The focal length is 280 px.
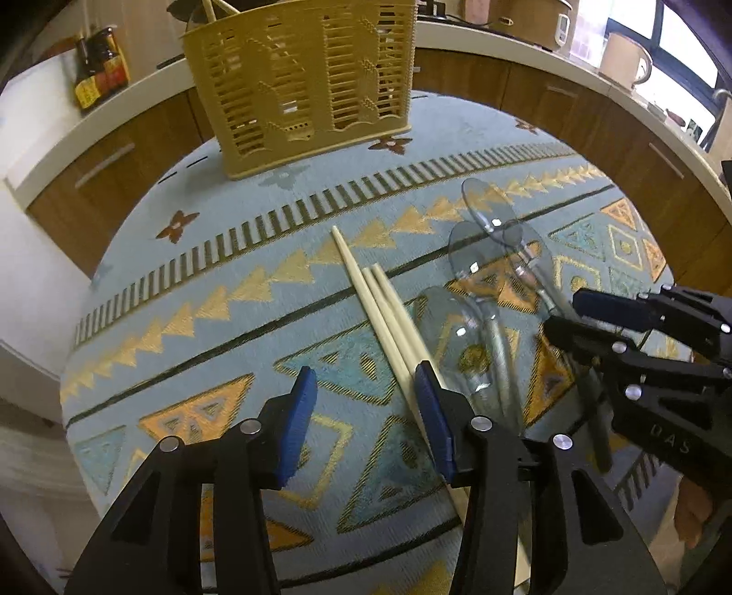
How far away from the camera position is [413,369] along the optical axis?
131 mm

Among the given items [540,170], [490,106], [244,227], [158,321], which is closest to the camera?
[158,321]

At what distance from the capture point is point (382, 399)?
0.13 m

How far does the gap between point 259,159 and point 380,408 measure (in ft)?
0.70

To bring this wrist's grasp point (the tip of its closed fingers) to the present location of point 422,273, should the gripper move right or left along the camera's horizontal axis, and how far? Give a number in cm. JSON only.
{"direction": "right", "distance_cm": 3.3}

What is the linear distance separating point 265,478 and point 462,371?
0.10 meters

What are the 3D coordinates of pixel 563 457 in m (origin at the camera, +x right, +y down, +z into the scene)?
(0.057, 0.044, 0.057)

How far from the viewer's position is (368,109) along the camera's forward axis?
20.4 cm

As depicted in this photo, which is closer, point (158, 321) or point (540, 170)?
point (158, 321)

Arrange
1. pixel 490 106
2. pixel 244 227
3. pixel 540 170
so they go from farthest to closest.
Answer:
pixel 490 106, pixel 540 170, pixel 244 227

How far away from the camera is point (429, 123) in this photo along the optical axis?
0.25m

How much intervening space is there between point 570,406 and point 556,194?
7.29 inches

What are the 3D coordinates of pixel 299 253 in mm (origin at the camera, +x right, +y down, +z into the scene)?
(-41, -31, 170)

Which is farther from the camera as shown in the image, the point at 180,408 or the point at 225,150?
the point at 225,150

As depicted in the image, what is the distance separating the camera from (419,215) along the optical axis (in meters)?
0.18

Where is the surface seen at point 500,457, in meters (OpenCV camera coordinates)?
(0.037, 0.042, 0.062)

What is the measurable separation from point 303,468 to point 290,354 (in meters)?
0.06

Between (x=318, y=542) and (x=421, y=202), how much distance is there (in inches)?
8.45

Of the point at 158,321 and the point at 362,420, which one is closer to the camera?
the point at 362,420

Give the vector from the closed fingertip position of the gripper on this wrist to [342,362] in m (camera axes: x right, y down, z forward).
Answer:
(-0.011, -0.006, 0.007)

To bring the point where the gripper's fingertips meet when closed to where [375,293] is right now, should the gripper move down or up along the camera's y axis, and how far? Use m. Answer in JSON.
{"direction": "up", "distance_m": 0.041}

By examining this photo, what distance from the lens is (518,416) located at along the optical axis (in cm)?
11.9

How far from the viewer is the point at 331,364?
13.7 cm

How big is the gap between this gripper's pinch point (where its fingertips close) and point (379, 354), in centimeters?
1.5

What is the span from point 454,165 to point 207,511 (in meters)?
0.30

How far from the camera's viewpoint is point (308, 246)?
0.565ft

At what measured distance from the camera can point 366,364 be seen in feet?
0.45
